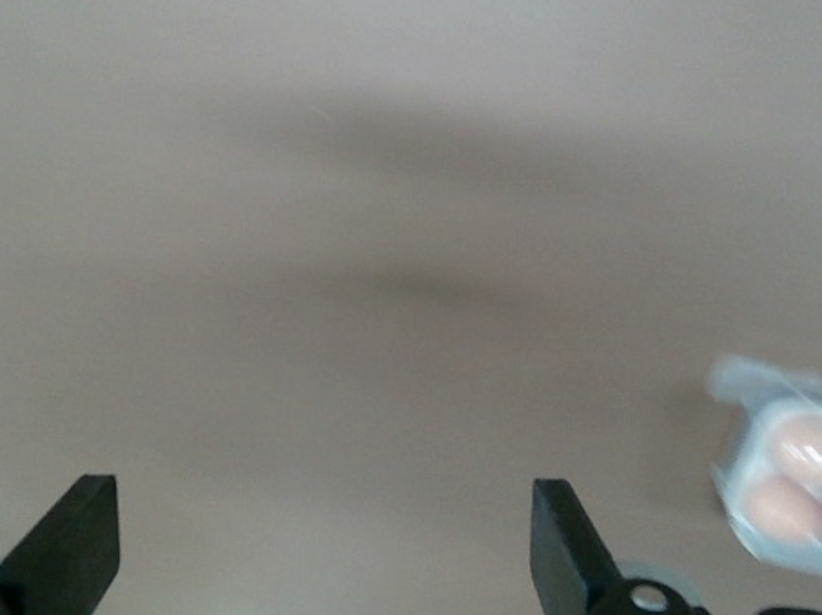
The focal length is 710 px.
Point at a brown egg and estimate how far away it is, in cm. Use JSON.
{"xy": [779, 508], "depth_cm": 43.6}
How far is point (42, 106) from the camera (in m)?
0.450
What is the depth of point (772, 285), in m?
0.443
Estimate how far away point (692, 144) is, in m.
0.423
